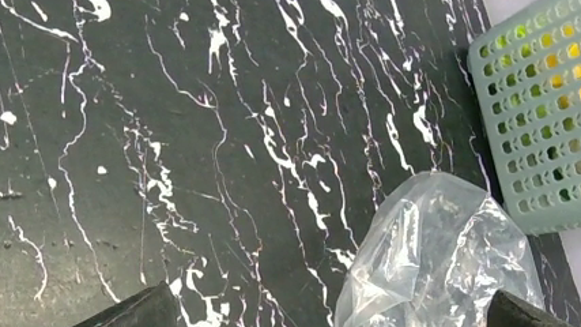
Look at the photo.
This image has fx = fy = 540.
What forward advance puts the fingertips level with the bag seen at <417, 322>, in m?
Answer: About 0.084 metres.
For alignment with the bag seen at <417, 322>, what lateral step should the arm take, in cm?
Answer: Right: 5.1 centimetres.
